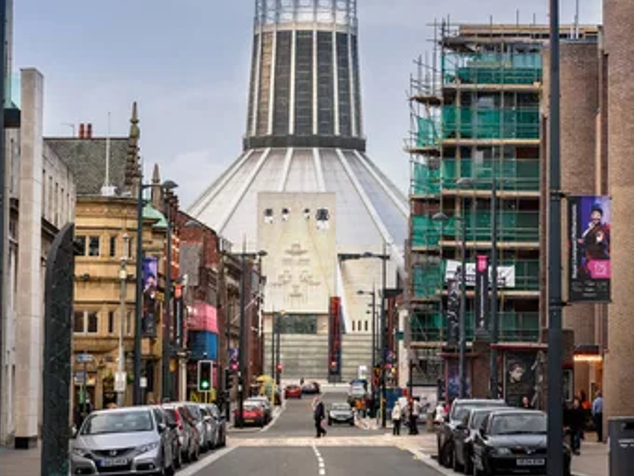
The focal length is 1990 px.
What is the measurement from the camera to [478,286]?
7893cm

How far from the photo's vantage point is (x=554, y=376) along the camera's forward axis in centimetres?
3869

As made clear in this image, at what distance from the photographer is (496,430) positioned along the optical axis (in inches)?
1628

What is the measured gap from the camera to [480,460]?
136 ft

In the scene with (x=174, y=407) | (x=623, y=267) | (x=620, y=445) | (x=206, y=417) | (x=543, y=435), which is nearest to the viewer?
(x=620, y=445)

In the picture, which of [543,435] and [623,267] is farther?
[623,267]

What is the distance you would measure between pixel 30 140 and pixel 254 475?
70.3 ft

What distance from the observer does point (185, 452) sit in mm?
51559

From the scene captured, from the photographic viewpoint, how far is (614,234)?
73774 millimetres

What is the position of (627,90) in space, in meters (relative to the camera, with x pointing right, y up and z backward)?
(11.36, 5.39, -73.03)

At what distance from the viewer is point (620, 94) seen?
73.3 metres

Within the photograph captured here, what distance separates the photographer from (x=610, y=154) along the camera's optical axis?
74267 mm

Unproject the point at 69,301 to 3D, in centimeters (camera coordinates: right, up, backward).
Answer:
(-447, -115, -3606)

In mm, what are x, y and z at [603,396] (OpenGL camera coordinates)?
(10792, -5974, -75537)

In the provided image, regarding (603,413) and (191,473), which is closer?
(191,473)

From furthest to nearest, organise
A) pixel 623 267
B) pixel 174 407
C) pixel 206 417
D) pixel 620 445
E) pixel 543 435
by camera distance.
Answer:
pixel 623 267
pixel 206 417
pixel 174 407
pixel 543 435
pixel 620 445

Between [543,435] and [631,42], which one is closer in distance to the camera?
[543,435]

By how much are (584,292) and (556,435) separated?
14.4 feet

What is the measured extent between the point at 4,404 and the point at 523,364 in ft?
80.0

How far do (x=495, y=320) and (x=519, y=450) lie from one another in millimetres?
29596

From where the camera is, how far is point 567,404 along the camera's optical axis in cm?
6177

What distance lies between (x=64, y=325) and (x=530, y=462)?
1040 centimetres

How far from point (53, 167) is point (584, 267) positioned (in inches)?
1496
